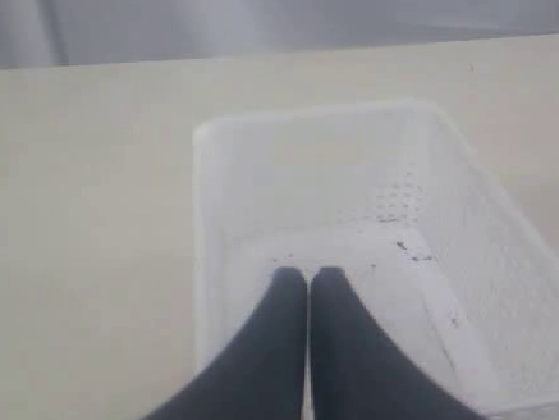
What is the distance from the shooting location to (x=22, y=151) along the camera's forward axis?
0.537 metres

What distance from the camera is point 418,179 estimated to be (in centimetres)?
40.6

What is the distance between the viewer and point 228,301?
376mm

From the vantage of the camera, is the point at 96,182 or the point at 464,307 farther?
the point at 96,182

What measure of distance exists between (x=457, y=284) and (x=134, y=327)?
0.186m

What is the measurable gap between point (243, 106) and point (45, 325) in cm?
28.0

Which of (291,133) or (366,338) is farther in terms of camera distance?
(291,133)

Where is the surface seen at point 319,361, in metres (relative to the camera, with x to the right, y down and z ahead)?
(0.006, 0.022, 0.096)

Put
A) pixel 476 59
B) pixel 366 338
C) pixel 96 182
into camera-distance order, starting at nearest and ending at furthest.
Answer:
pixel 366 338
pixel 96 182
pixel 476 59

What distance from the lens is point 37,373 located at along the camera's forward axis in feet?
1.144

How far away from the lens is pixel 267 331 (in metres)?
0.091

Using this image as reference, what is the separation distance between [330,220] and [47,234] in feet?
0.634

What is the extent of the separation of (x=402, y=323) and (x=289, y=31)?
492mm

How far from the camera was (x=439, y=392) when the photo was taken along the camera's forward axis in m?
0.074

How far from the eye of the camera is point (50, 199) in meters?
0.478

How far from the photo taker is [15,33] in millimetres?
702

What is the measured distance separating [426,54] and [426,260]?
33.6 cm

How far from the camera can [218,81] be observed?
2.073ft

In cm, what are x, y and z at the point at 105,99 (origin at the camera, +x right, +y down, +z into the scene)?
(-16.7, -10.7, 61.0)

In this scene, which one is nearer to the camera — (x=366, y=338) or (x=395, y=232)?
(x=366, y=338)

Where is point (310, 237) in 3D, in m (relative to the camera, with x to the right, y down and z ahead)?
(0.020, 0.018, 0.418)

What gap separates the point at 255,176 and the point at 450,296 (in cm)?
13.8

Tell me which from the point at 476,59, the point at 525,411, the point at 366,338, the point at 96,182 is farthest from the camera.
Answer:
the point at 476,59
